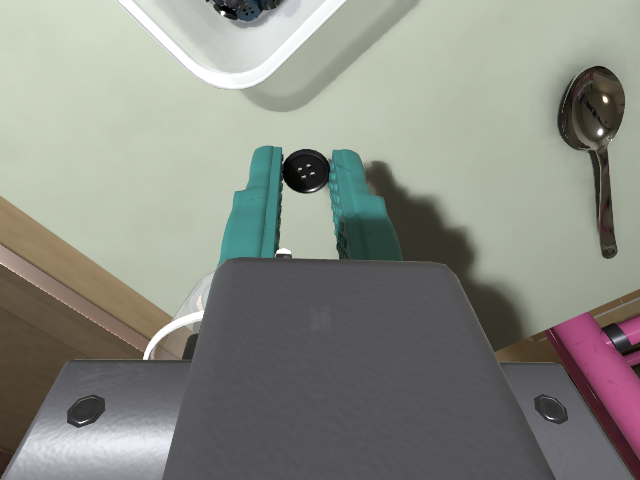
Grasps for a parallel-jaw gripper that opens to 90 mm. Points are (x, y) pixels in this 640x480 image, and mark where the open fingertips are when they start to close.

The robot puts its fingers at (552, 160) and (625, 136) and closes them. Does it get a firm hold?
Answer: Yes

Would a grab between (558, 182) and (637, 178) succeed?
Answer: Yes

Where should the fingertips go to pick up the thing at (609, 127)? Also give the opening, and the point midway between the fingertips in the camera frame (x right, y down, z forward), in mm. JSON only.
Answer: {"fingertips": [[573, 171], [615, 155]], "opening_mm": 30, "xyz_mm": [206, -57, 302]}

